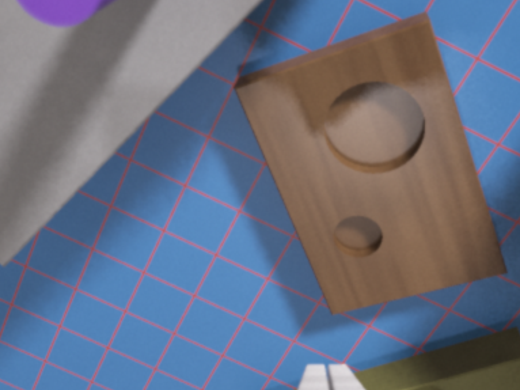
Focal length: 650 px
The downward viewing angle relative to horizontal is 60°.
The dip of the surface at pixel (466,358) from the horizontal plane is 90°.
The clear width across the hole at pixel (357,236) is 1.4 cm.
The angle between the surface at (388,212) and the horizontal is 0°.
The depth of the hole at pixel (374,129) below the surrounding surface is 0.4 cm.
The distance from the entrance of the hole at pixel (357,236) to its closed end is 0.3 cm.
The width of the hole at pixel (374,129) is 2.6 cm.
